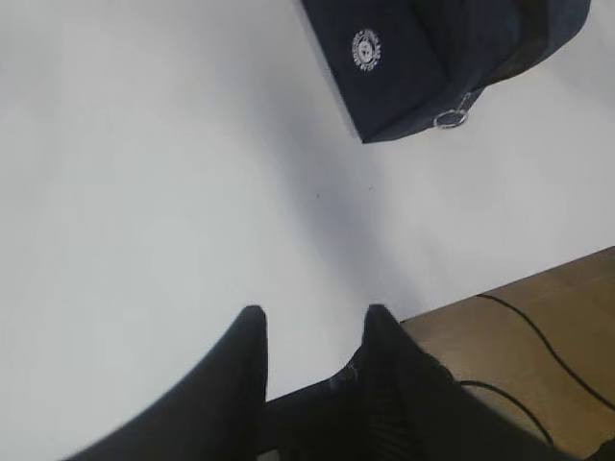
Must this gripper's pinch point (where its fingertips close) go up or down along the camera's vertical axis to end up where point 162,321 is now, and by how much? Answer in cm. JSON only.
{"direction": "down", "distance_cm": 5.3}

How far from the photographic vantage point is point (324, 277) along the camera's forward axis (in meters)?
0.44

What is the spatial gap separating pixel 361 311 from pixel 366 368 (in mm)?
345

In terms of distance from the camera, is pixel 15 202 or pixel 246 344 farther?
pixel 15 202

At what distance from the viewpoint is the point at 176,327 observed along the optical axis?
0.40 meters

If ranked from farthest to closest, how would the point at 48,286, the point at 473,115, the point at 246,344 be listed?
1. the point at 473,115
2. the point at 48,286
3. the point at 246,344

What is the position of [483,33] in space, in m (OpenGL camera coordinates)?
(0.121, 0.125, -0.326)

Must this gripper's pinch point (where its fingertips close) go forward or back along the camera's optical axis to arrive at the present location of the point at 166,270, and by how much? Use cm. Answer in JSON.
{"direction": "forward", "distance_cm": 28.3}

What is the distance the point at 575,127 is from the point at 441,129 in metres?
0.18

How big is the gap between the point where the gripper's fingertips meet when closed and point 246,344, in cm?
3.0

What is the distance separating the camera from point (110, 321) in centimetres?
38.5

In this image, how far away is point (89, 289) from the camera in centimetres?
38.4

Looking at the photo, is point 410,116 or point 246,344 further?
point 410,116

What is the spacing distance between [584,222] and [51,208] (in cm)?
54.4

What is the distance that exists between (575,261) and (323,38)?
1.213ft

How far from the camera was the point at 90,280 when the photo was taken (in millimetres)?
385

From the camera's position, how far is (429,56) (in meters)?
0.36

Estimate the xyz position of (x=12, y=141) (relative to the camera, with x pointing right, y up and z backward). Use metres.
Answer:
(-0.237, 0.059, -0.382)

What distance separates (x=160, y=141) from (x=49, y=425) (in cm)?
24.1

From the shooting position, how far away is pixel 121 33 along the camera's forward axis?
1.380ft

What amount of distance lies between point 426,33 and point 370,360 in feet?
1.02

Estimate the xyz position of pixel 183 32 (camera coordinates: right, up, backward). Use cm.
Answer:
(-11.4, 16.8, -43.7)

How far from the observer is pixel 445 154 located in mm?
500

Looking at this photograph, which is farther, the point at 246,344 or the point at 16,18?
the point at 16,18

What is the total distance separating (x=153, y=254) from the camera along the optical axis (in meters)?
0.40

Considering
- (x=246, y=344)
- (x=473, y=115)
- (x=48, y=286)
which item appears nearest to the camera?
(x=246, y=344)

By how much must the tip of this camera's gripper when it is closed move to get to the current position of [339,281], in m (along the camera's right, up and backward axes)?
(0.028, -0.028, -0.326)
